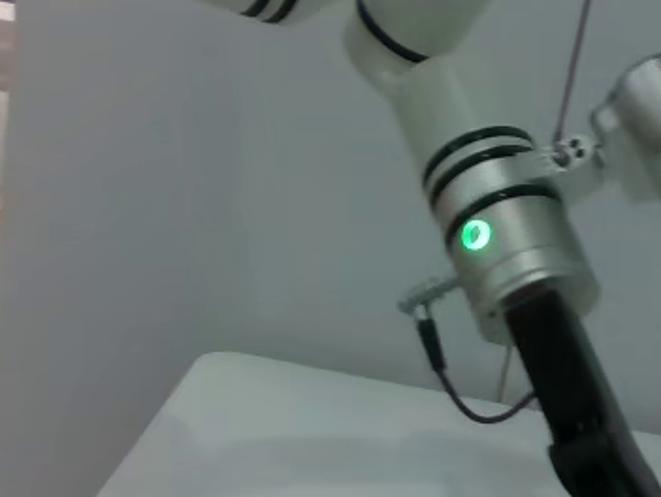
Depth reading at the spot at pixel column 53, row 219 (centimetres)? About 85.1 centimetres.
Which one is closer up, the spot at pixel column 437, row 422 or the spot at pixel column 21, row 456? The spot at pixel column 437, row 422.
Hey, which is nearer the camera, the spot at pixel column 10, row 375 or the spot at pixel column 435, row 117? The spot at pixel column 435, row 117.
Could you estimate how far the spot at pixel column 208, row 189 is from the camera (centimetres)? About 83.0 centimetres.
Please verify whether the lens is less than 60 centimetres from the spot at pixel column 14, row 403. No.
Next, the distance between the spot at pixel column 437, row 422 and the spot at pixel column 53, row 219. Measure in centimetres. About 31.5 centimetres.
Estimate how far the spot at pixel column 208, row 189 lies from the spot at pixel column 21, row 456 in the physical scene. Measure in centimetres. About 26.9 centimetres.
